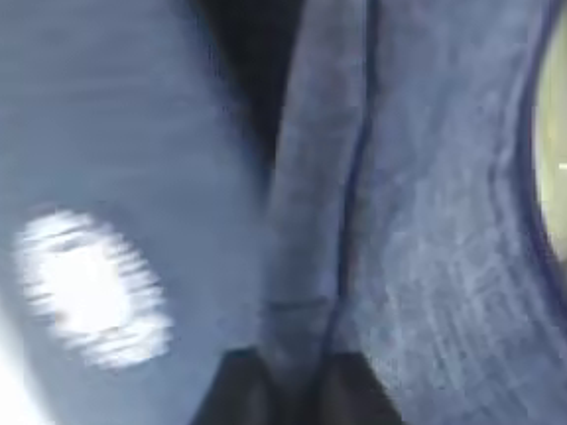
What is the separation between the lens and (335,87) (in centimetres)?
11.2

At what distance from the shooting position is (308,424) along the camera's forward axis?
108 mm

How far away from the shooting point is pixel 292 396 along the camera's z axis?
0.110m

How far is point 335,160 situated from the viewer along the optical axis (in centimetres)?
11.4
